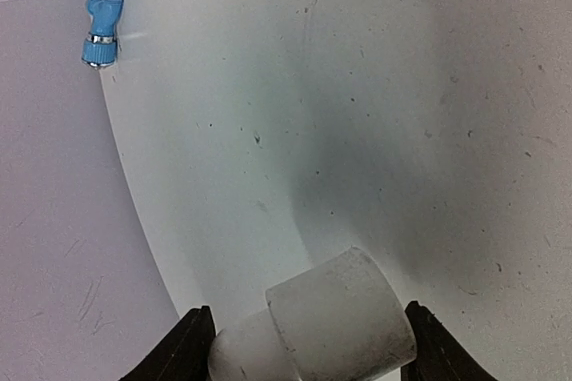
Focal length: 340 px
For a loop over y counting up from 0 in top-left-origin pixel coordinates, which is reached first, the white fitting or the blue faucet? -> The blue faucet
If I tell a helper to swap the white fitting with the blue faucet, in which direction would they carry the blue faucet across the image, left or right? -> Right
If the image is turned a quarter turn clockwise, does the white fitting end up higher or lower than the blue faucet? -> Lower
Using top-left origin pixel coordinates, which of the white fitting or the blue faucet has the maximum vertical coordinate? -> The white fitting
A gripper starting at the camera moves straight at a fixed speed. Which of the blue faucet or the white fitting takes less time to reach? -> The white fitting
